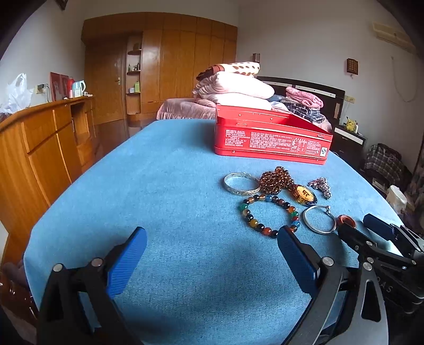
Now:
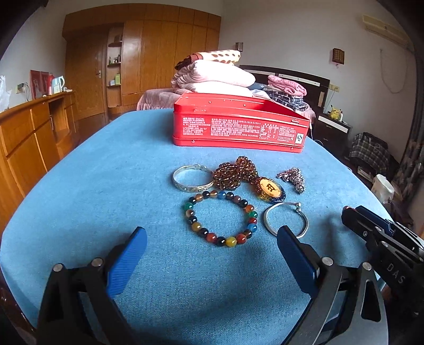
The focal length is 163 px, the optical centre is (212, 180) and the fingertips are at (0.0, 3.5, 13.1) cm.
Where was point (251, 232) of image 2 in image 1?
[296, 227]
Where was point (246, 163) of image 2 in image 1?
[284, 172]
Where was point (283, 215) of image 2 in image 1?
[316, 215]
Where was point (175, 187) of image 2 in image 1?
[227, 191]
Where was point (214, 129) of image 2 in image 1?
[252, 141]
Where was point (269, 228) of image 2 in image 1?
[308, 224]
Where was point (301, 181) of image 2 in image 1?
[328, 188]
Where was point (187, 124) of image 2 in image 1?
[229, 136]
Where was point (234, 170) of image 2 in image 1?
[276, 178]
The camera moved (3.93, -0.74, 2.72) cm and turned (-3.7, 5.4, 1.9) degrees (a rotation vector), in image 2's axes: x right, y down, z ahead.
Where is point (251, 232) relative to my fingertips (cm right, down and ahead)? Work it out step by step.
Same point in image 1: (296, 227)
Lens distortion: too large to triangulate
Depth ~ 12.3 cm
Right of the camera ~ 3.2 cm
Down from the camera ~ 4.1 cm
From the fingertips = (right, down, depth) - fingertips = (3.2, 4.1, 12.3) - (0.0, 3.5, 13.1) = (3.2, 0.6, -0.8) cm
Between the fingers? maybe
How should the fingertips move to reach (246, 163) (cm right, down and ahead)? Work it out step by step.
Same point in image 1: (284, 172)
Lens distortion: too large to triangulate
Depth ~ 20.5 cm
Right of the camera ~ 4.4 cm
Down from the camera ~ -2.3 cm
From the fingertips = (right, down, depth) - fingertips = (4.4, -2.3, 20.5) - (0.0, 3.5, 13.1) = (4.4, -5.8, 7.4) cm
Between the fingers? no
